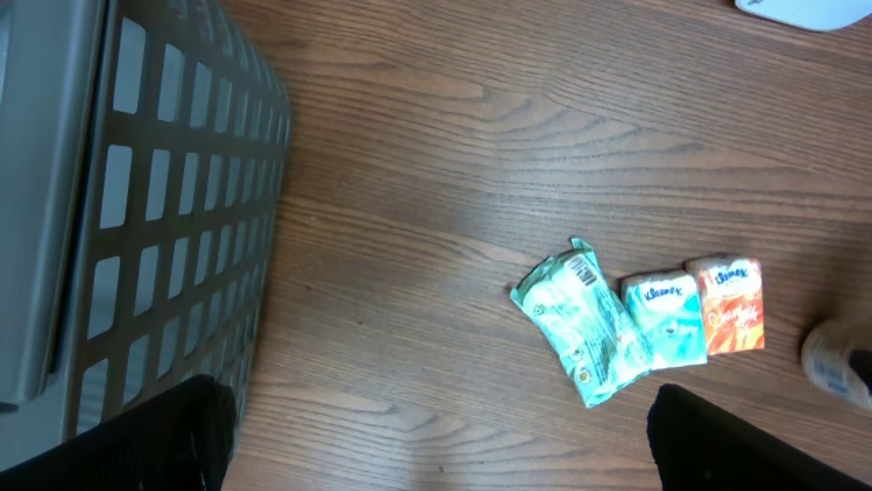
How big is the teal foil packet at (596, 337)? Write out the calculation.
Actual size ≈ 11.6 cm
Edges: (544, 262), (628, 383)
Apparent size = √((628 − 544)² + (383 − 262)²) = 147 px
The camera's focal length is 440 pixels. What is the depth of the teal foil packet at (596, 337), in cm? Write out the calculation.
Depth = focal length × actual size ÷ apparent size = 440 × 11.6 ÷ 147 = 34.7 cm
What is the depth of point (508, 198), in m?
0.37
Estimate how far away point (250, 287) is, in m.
0.31
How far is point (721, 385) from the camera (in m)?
0.39
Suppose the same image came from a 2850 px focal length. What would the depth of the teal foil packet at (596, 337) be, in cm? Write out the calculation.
Depth = focal length × actual size ÷ apparent size = 2850 × 11.6 ÷ 147 = 224.9 cm
